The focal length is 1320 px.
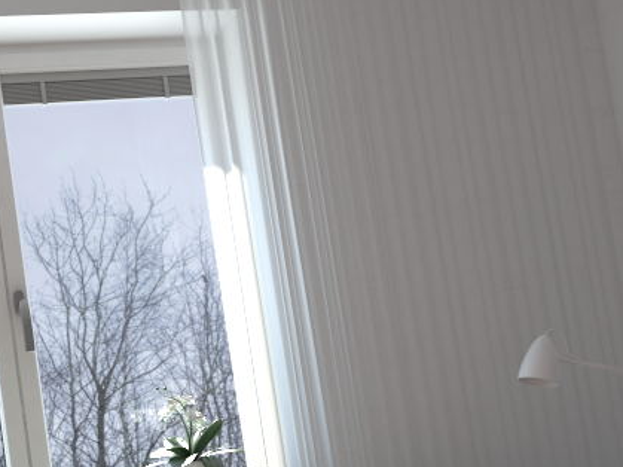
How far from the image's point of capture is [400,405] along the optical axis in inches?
148

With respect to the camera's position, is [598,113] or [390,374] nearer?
[390,374]

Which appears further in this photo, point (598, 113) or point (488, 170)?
point (598, 113)

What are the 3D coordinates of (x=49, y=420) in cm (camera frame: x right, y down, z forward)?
(-75, 53, 371)

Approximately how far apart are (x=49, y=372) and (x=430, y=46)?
1.49m

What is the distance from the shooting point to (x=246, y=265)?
3672 mm

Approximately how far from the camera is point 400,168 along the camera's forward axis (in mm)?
3936

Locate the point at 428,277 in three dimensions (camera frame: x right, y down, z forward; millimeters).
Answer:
(338, 130, 3879)

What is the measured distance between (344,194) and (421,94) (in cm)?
41

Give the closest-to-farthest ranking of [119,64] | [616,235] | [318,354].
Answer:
1. [318,354]
2. [119,64]
3. [616,235]

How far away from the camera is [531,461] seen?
3875 millimetres

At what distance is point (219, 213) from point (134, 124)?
494 mm

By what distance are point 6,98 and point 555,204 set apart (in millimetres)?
1669

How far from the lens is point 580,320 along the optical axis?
405cm

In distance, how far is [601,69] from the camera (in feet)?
14.3

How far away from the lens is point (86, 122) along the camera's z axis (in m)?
3.95

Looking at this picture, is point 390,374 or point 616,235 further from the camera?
point 616,235

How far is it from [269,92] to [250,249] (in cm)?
45

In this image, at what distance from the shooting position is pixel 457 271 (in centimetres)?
391

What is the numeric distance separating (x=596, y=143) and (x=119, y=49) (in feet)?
4.92

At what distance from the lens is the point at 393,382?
3789 mm

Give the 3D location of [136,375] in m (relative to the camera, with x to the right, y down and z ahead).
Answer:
(-0.52, 0.42, 3.84)

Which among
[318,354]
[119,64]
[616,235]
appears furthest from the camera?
[616,235]
